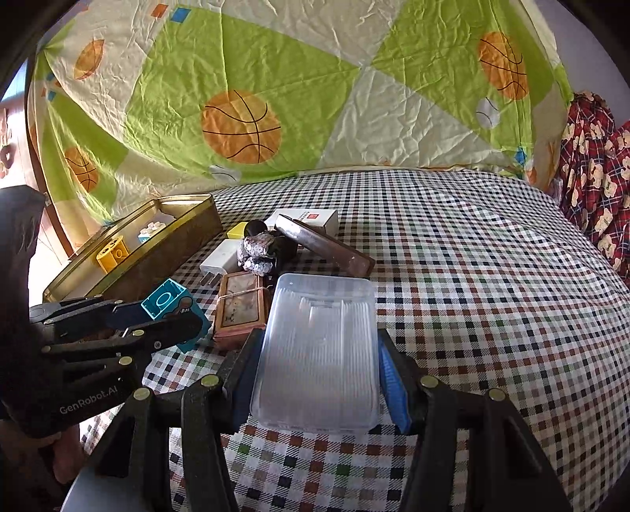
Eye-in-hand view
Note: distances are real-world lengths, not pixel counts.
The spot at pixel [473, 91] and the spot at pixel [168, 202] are 607 mm apart.
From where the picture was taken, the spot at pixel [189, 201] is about 331 mm away.
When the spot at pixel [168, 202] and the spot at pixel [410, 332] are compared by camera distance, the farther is the spot at pixel [168, 202].
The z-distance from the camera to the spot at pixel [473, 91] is 291 mm.
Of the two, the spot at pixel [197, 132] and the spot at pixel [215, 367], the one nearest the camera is the spot at pixel [215, 367].
